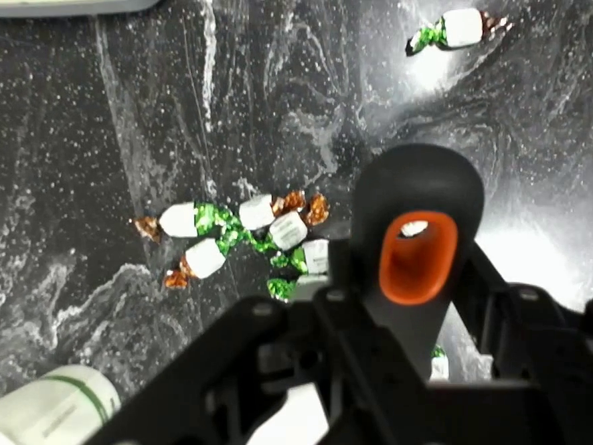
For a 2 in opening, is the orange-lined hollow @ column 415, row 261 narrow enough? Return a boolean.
True
